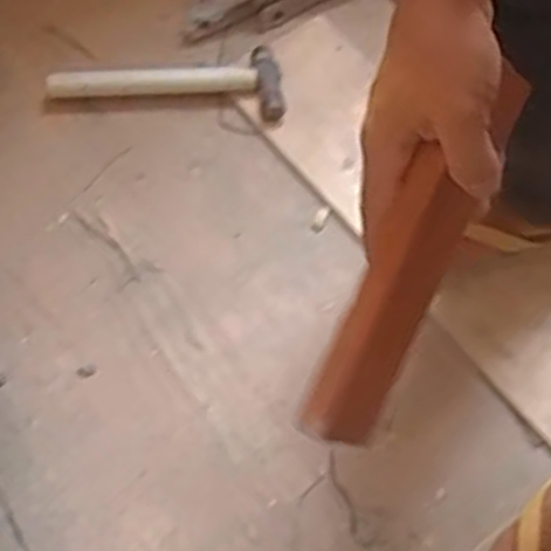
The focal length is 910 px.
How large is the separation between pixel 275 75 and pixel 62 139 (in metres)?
0.242

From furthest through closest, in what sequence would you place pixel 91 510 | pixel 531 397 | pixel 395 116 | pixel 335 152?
pixel 335 152 > pixel 531 397 > pixel 91 510 > pixel 395 116

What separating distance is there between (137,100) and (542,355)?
49.1 cm

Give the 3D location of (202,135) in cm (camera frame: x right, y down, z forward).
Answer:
(-7.9, -15.2, 97.7)

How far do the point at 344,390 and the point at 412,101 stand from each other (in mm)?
160

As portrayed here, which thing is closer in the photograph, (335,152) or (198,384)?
(198,384)

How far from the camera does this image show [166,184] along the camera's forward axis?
951 millimetres

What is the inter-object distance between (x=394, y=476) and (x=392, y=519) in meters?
0.038

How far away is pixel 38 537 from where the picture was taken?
772mm

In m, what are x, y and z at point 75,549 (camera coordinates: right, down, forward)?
(-0.168, 0.229, 0.774)

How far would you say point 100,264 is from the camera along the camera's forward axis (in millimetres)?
900

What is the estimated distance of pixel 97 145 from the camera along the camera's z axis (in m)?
0.963

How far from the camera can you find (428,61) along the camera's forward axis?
0.471 meters

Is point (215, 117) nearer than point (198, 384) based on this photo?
No

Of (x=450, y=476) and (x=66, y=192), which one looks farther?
(x=66, y=192)

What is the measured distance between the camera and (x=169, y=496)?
0.802 meters

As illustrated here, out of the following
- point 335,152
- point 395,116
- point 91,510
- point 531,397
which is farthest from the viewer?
point 335,152

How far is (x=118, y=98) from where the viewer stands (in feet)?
3.207

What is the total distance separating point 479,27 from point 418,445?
0.476m

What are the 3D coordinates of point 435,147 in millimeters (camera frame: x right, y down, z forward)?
(85, -69, 494)

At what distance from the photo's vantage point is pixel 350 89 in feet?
3.322

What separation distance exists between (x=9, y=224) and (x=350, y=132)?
374 mm

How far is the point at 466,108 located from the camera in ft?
1.549
